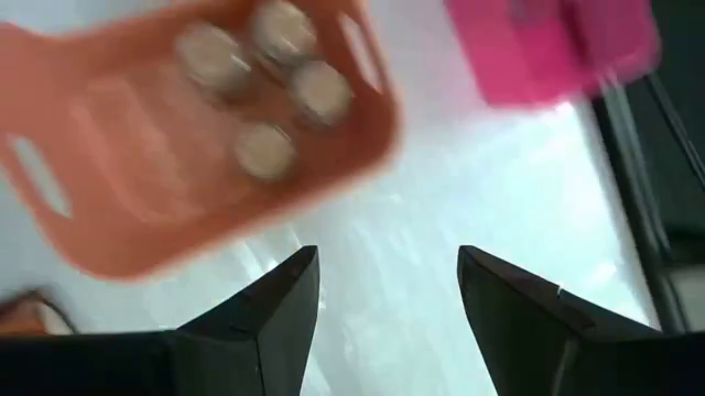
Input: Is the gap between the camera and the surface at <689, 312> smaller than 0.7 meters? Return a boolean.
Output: True
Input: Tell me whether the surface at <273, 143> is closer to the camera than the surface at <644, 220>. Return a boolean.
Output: True
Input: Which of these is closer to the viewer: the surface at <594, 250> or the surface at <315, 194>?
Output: the surface at <315, 194>
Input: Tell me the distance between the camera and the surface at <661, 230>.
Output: Roughly 0.383 meters.
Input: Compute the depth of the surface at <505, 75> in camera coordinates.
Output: Looks like 0.278 meters.
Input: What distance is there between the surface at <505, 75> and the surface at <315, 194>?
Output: The distance is about 0.178 meters.
